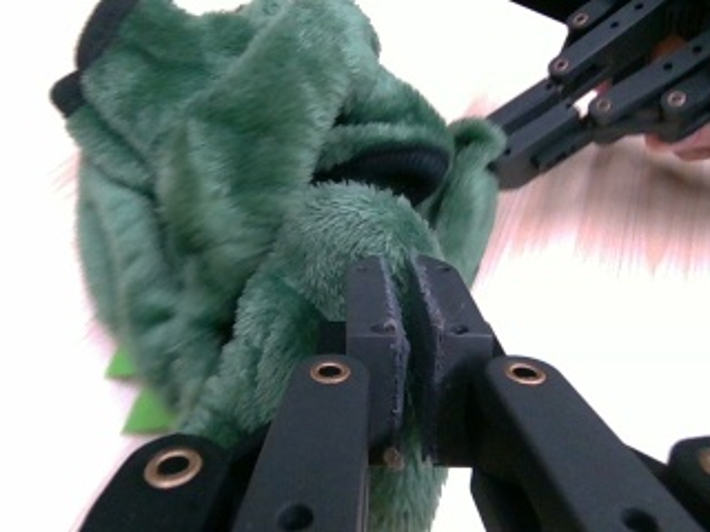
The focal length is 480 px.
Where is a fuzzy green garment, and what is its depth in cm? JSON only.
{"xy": [225, 105], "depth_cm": 14.2}
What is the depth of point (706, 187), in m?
0.276
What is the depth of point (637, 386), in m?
0.193
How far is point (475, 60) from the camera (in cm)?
30.3
